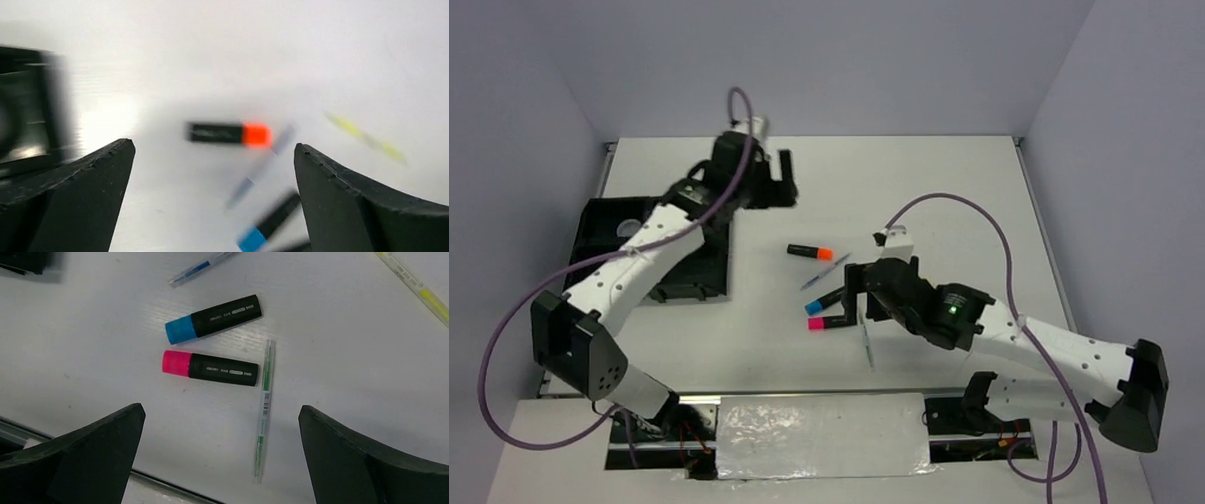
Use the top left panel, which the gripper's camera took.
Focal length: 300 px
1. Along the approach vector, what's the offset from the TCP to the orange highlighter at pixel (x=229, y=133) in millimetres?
Around 137 mm to go.
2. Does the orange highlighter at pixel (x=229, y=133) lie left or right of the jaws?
Looks like right.
